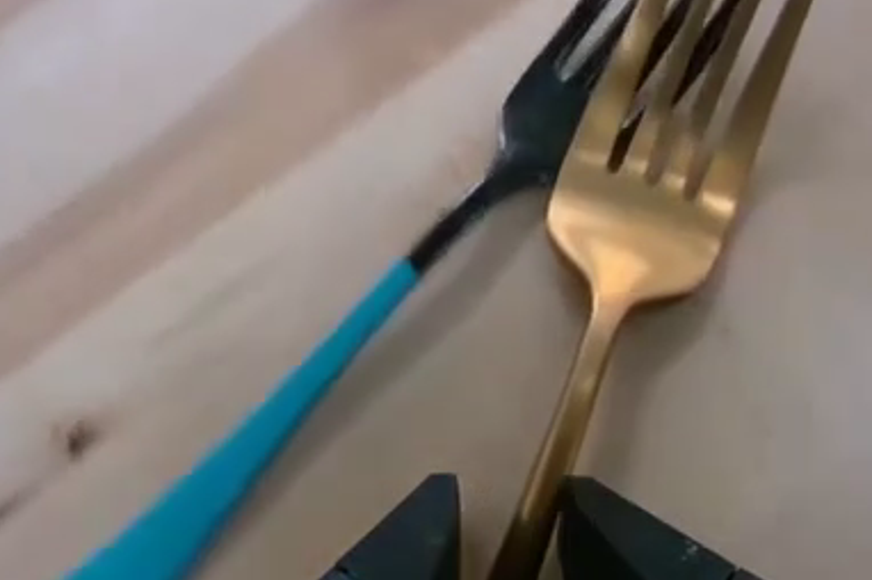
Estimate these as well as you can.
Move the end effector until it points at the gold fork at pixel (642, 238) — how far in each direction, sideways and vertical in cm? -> 1.6 centimeters right, 3.9 centimeters up
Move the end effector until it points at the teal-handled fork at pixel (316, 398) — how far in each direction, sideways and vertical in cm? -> 3.0 centimeters left, 1.6 centimeters up
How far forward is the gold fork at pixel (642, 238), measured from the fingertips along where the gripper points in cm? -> Roughly 0.6 centimeters
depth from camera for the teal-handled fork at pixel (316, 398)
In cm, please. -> Roughly 10.8 centimeters
